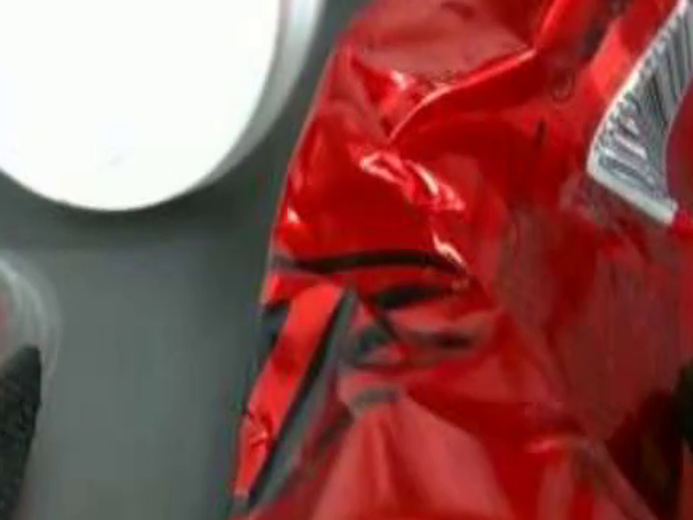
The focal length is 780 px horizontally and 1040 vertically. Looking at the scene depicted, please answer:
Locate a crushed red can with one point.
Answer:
(495, 402)

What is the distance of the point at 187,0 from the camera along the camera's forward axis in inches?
6.03

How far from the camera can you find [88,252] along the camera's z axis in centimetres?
17.7

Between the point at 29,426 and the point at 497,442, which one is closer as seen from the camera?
the point at 497,442

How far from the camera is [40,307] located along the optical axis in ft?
0.55

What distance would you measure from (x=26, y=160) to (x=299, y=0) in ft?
0.21

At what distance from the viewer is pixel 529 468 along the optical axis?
87 mm

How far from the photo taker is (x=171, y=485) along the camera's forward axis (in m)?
0.14

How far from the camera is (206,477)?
143 millimetres

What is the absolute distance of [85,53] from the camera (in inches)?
6.20

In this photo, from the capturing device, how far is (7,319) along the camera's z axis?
164mm

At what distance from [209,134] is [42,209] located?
5.2cm

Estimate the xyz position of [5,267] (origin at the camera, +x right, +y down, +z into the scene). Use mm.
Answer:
(-78, 1, 173)

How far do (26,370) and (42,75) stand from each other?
63 mm

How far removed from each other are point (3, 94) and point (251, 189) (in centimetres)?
5.8

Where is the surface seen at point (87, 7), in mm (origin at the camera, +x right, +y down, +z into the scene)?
(-52, -38, 154)
